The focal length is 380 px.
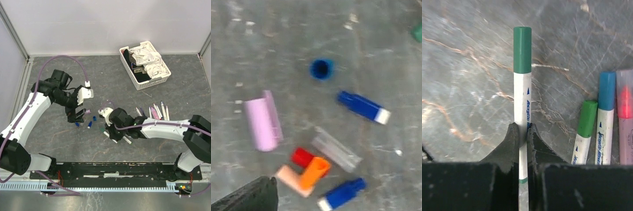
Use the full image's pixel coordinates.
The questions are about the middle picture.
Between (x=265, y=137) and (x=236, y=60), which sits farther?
(x=236, y=60)

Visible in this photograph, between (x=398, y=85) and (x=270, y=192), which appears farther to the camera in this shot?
(x=398, y=85)

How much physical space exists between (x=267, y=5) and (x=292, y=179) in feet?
0.44

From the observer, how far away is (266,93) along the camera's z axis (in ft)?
1.02

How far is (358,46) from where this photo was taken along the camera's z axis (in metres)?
0.30

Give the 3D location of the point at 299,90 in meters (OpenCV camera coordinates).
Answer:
(-0.012, -0.011, 0.311)

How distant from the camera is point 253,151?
320 millimetres

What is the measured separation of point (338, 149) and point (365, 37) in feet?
0.29

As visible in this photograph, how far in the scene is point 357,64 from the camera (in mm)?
303

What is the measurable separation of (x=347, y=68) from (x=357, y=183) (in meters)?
0.09

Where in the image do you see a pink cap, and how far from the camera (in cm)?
[262, 120], 29.5 cm

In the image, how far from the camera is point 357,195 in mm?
311

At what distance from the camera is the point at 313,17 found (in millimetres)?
305

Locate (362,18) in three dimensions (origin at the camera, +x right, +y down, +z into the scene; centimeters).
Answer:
(3.6, -6.6, 30.0)

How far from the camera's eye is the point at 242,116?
12.55 inches

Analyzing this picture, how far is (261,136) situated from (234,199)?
175 millimetres

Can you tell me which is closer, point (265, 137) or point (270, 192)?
point (270, 192)

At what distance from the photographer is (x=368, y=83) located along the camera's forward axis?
30.3 centimetres
